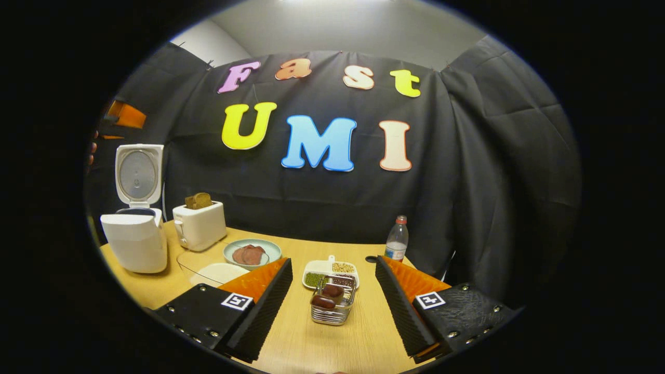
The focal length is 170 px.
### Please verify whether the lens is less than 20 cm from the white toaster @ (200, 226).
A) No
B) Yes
A

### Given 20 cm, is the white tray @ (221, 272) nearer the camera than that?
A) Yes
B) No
B

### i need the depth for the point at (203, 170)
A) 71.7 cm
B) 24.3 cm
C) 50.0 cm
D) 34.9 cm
A

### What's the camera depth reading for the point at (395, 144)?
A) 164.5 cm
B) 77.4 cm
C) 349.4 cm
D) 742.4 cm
B

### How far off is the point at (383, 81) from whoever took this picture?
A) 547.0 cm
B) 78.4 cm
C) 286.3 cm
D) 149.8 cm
B

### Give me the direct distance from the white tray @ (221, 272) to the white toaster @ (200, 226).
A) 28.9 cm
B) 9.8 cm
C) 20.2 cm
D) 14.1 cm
C

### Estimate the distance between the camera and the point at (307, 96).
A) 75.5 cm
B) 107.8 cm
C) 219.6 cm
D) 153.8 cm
A

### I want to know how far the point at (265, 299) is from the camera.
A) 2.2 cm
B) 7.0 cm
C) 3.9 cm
B

